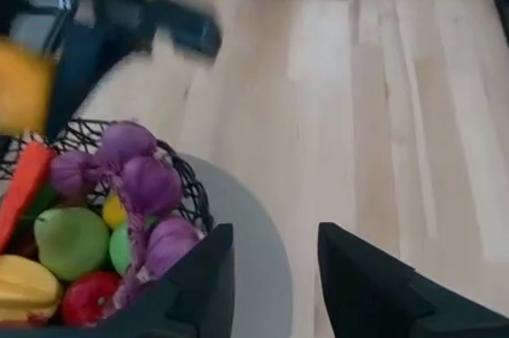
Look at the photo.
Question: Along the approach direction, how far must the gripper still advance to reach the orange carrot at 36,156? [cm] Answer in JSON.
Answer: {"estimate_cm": 23}

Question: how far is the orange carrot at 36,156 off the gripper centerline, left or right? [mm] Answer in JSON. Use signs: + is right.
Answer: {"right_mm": -190}

